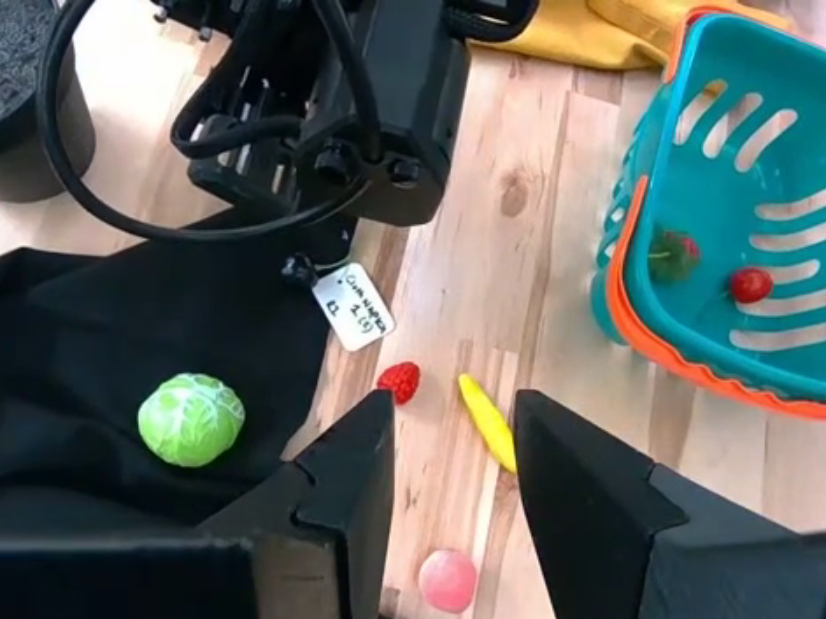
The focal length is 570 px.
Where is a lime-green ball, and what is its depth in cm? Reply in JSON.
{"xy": [192, 419], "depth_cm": 29.0}
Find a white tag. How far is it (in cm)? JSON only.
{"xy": [358, 302], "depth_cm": 36.1}
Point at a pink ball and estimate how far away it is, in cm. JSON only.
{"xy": [448, 579], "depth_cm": 31.5}
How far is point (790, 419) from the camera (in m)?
0.39
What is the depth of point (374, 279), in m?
0.37
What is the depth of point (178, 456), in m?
0.29
